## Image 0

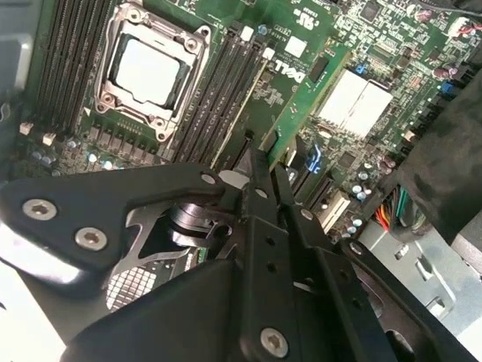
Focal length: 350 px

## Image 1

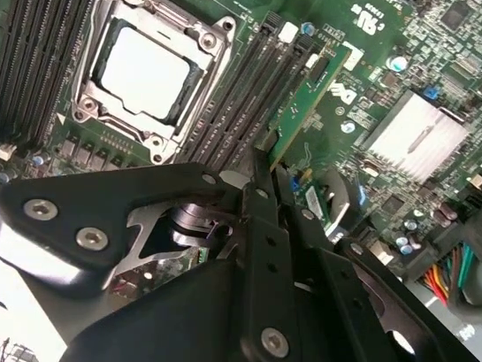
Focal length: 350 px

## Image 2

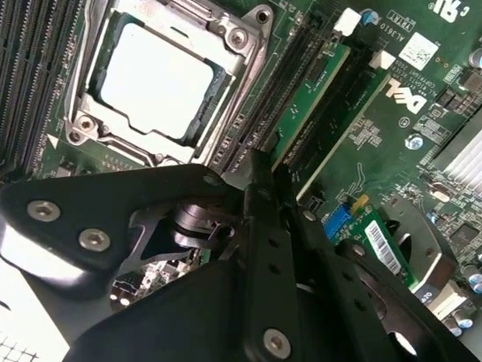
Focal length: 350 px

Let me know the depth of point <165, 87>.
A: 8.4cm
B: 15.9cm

B

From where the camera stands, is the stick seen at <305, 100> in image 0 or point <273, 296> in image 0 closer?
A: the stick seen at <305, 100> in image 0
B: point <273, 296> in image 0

B

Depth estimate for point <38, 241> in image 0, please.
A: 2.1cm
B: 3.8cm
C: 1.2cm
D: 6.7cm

D

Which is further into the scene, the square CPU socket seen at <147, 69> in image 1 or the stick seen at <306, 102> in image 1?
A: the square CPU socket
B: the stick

A

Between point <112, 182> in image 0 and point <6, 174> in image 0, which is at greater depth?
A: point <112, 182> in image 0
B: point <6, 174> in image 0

B

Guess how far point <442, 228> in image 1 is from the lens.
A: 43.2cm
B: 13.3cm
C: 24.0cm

C

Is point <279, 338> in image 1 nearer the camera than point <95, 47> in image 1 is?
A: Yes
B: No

A

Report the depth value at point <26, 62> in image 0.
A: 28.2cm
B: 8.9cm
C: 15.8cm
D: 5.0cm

A

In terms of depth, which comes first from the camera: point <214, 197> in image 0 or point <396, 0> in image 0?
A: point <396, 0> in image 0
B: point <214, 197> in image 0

B

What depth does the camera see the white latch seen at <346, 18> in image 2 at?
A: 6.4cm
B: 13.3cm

B

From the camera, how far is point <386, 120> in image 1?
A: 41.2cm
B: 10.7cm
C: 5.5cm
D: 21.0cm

D

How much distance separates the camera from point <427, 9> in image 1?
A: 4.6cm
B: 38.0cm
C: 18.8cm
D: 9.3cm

C

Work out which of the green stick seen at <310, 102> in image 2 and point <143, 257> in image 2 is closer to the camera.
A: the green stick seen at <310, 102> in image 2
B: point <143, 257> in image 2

B

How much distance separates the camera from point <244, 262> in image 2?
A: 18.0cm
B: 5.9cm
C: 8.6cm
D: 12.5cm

C

